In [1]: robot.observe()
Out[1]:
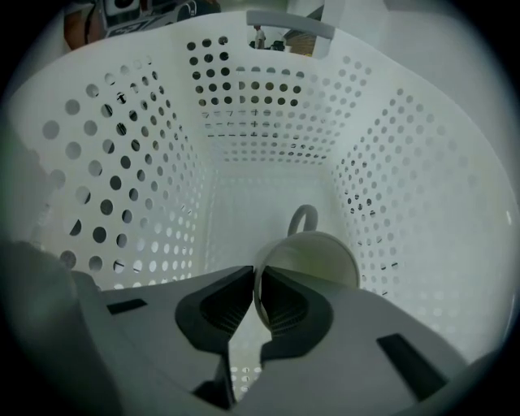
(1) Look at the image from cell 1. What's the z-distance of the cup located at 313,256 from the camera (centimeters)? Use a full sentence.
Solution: The depth of the cup located at 313,256 is 12.4 cm.
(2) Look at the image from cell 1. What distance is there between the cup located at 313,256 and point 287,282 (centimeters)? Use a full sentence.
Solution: A string stretched from the cup located at 313,256 to point 287,282 would measure 6.5 cm.
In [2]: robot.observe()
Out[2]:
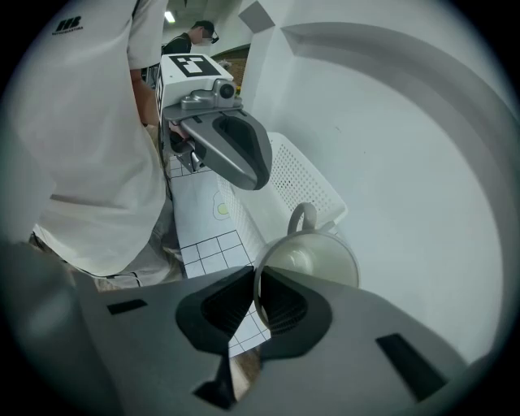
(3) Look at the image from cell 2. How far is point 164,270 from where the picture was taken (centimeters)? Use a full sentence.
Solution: From the lens, point 164,270 is about 31.6 cm away.
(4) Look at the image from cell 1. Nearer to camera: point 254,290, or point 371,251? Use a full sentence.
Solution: Of point 254,290 and point 371,251, the shallower in depth is point 254,290.
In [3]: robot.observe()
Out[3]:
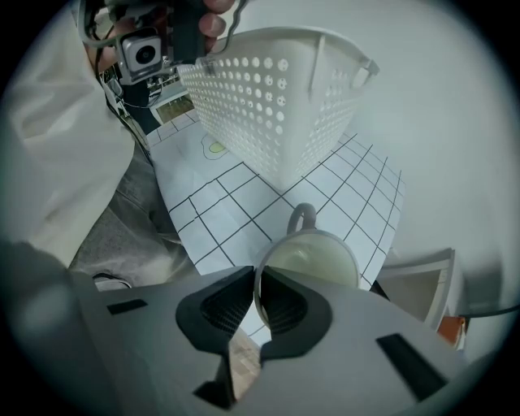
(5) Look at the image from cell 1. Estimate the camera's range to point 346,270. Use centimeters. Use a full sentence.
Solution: Looking through the camera, point 346,270 is about 10.9 cm away.
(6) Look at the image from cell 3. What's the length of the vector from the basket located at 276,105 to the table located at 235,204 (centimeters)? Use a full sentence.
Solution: In the real scene, the basket located at 276,105 and the table located at 235,204 are separated by 16.2 cm, point to point.
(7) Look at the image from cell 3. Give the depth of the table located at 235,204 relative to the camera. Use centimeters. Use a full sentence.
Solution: From the lens, the table located at 235,204 is about 21.7 cm away.
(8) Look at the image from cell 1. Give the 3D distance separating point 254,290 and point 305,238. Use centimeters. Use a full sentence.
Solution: The actual distance between point 254,290 and point 305,238 is close to 7.1 cm.
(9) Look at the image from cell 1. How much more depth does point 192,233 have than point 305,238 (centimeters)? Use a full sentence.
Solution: Relative to the camera, point 192,233 is deeper than point 305,238 by 7.1 cm.
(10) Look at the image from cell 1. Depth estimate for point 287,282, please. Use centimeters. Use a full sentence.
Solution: The range from the camera to point 287,282 is 7.3 cm.
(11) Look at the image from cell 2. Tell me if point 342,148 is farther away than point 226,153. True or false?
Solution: true
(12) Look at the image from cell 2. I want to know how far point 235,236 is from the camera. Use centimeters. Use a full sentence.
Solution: The depth of point 235,236 is 39.4 cm.
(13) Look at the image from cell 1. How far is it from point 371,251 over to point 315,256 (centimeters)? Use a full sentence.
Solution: The actual distance between point 371,251 and point 315,256 is close to 12.0 cm.
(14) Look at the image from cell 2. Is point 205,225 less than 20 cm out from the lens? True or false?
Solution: false
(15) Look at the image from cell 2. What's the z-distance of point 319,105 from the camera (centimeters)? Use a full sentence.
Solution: Point 319,105 is at a depth of 52.2 cm.
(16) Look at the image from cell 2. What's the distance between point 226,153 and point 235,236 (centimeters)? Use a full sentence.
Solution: Point 235,236 lies at a distance from point 226,153 of about 33.7 cm.
